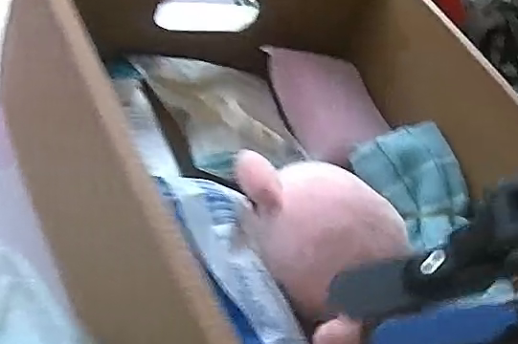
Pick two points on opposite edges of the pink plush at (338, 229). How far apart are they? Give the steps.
Physical size: about 7.6 cm
Edge pixels: (269, 271), (388, 201)
Size in pixels = sqrt((388 - 269)^2 + (271 - 201)^2) = 138 px
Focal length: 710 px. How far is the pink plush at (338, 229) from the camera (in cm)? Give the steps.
Depth = focal length * physical size / size in pixels = 710 * 7.6 / 138 = 39.1 cm
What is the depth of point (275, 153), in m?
0.439
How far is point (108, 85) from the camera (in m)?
0.298
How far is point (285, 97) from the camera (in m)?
0.494
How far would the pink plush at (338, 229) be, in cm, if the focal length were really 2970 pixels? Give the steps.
Depth = focal length * physical size / size in pixels = 2970 * 7.6 / 138 = 163.6 cm
